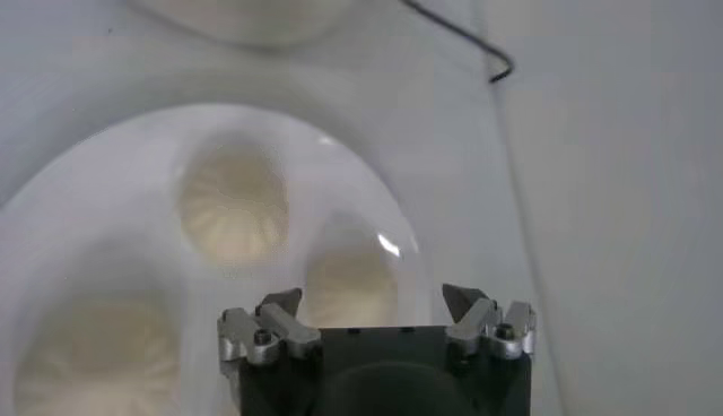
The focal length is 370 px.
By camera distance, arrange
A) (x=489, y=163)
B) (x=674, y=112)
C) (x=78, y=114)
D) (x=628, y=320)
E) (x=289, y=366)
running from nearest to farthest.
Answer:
(x=289, y=366)
(x=78, y=114)
(x=674, y=112)
(x=628, y=320)
(x=489, y=163)

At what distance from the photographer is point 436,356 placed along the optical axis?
0.148m

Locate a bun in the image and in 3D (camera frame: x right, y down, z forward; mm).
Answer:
[350, 283], at (-12, 61, 335)

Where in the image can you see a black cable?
[488,46]

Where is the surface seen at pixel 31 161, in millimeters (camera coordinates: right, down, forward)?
(-217, -35, 240)

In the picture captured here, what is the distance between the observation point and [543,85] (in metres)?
0.457

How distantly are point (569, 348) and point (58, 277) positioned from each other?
0.508 metres

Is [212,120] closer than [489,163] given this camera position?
Yes

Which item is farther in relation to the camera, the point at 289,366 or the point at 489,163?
the point at 489,163

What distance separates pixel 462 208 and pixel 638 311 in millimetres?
213

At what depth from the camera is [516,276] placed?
17.94 inches

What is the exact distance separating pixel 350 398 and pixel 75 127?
0.877 ft

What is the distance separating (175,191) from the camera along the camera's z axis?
273 millimetres

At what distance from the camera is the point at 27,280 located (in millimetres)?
215

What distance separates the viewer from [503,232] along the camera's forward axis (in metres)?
0.461

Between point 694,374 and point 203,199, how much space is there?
0.470 meters

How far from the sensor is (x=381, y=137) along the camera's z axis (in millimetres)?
397

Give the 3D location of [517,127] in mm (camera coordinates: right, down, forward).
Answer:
(204, -115, 490)

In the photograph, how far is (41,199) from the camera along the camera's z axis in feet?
0.726
